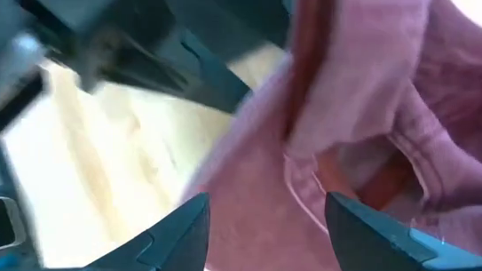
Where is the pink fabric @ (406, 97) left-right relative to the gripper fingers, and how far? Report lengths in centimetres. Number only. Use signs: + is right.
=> 7.1
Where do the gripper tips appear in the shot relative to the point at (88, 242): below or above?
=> above
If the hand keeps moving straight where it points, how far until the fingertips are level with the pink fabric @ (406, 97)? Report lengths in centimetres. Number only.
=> 5.3
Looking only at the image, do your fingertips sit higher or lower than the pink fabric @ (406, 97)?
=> lower
